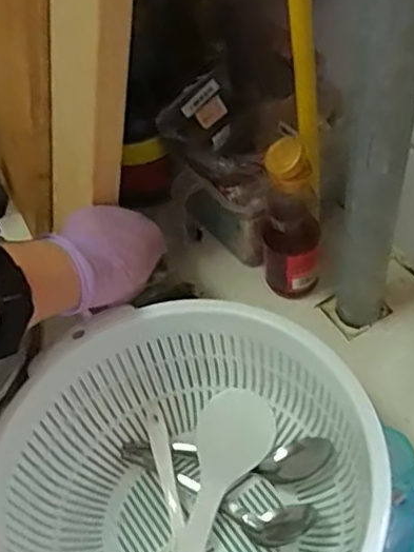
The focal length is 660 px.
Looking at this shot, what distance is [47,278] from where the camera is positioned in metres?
0.43

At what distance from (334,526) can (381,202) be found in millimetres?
244

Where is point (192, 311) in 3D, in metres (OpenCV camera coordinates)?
(-0.011, 0.028, 0.519)

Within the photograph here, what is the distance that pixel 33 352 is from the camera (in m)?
0.52

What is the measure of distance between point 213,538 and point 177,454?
0.07 metres

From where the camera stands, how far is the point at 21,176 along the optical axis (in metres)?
0.66

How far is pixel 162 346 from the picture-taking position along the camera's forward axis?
0.55 meters

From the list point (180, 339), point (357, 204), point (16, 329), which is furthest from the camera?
point (180, 339)

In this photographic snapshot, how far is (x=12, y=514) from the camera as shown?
471mm

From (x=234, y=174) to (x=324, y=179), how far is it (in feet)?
0.27

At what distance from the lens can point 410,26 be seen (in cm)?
37.3

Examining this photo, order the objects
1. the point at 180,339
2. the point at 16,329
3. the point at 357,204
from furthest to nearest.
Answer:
the point at 180,339, the point at 357,204, the point at 16,329

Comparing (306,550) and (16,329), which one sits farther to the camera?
(306,550)

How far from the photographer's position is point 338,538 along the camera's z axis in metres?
0.48

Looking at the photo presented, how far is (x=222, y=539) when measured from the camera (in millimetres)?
505

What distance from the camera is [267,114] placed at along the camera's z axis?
63.3 centimetres

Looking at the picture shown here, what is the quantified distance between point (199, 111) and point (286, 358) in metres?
0.26

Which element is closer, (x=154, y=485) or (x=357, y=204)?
(x=357, y=204)

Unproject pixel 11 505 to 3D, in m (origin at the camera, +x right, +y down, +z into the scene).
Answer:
(-0.137, 0.161, 0.475)

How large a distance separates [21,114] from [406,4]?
1.260ft

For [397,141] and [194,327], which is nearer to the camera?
[397,141]

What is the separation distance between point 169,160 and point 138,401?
0.27 meters

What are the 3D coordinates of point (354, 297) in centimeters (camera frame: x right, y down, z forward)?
(13.5, 2.0, 59.7)
